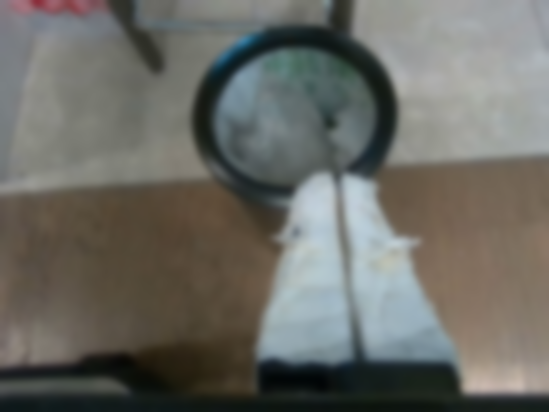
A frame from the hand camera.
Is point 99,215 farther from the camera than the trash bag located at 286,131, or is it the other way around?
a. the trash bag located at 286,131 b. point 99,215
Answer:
b. point 99,215
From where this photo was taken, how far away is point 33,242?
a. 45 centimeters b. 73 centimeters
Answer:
b. 73 centimeters
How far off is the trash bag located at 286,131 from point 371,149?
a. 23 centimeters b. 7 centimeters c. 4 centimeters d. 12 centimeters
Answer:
d. 12 centimeters
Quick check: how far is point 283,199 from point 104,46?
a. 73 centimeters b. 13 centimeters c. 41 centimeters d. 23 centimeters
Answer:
a. 73 centimeters
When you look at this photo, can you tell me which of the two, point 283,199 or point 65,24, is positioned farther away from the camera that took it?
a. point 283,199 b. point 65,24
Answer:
b. point 65,24
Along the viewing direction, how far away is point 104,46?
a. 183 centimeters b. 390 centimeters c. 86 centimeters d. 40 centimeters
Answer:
c. 86 centimeters
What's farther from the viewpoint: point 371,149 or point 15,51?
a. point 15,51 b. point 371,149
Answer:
a. point 15,51
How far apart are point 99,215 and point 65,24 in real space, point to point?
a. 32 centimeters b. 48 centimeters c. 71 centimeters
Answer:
b. 48 centimeters
